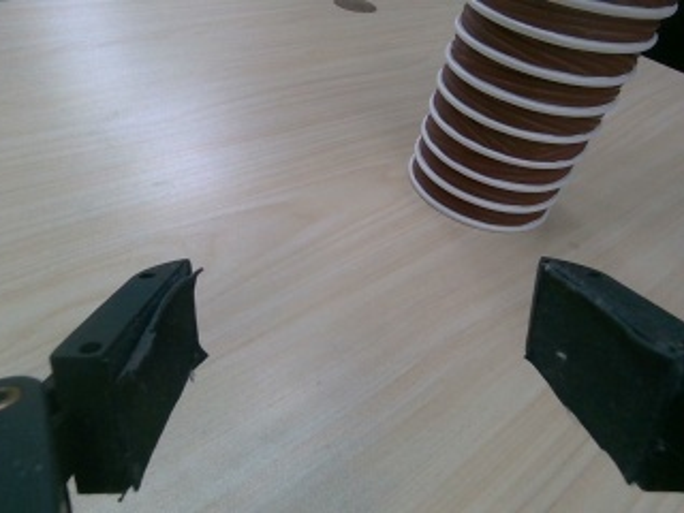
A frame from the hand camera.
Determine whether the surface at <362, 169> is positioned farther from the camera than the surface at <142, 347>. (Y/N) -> Y.
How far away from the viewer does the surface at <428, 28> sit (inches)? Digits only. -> 19.3
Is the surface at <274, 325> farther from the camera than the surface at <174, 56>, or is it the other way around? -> surface at <174, 56>
